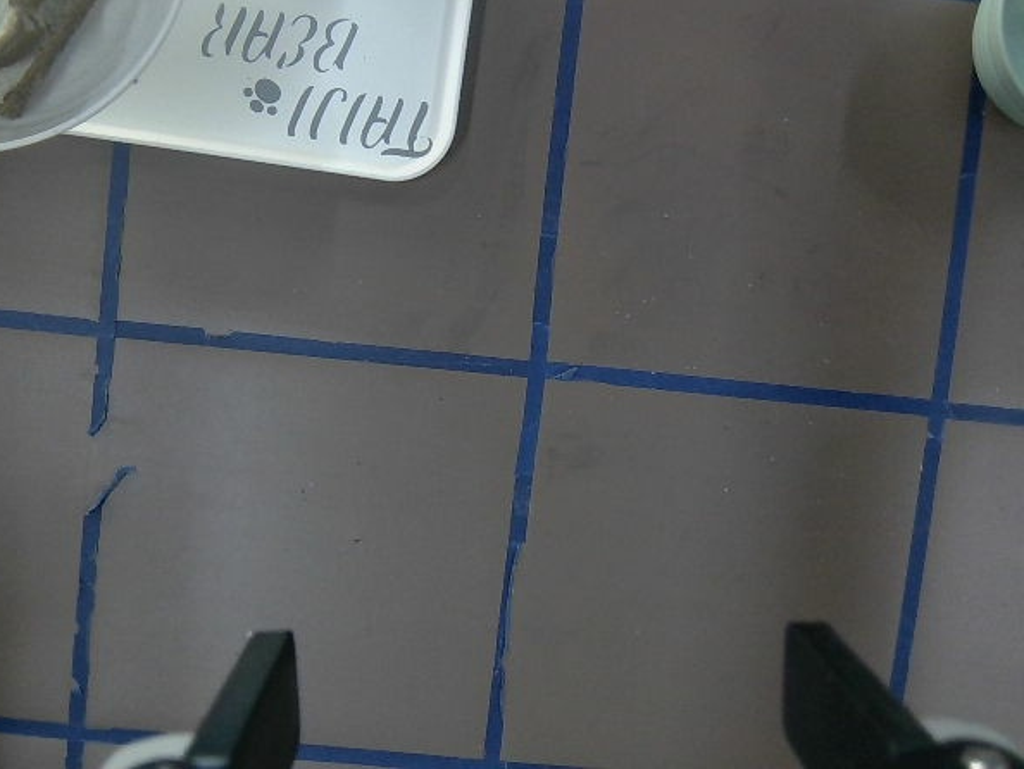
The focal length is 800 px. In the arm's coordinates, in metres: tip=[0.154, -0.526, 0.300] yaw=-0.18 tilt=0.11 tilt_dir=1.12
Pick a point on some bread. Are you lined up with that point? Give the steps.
Bread: pixel (2, 88)
Going straight down, the gripper lands at: (483, 455)
Offset right in the picture ≈ -0.220 m
Offset up in the picture ≈ 0.188 m
Picture right, in the arm's axes = (cos(yaw), sin(yaw)) = (cos(-0.18), sin(-0.18)) = (0.984, -0.179)
Picture up, in the arm's axes = (-sin(yaw), cos(yaw)) = (0.179, 0.984)
Move = offset right × picture right + offset up × picture up = -0.220 × (0.984, -0.179) + 0.188 × (0.179, 0.984) = (-0.183, 0.224) m
Target = tip + move = (0.154, -0.526) + (-0.183, 0.224) = (-0.029, -0.302) m
Length of the move = √((-0.183)² + 0.224²) = 0.289 m
Lined up (within 0.02 m)? 0.289 ≥ 0.02, so no
